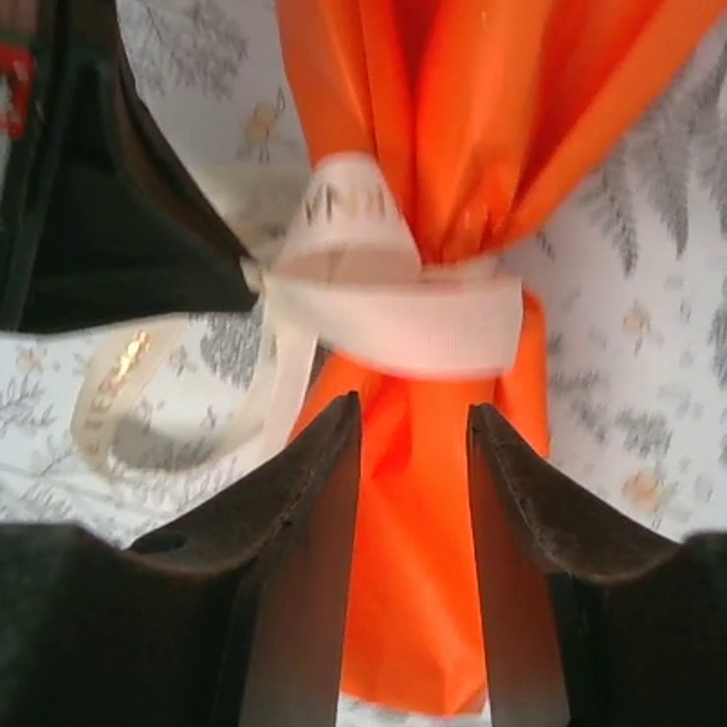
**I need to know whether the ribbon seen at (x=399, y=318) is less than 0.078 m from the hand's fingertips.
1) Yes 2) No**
1

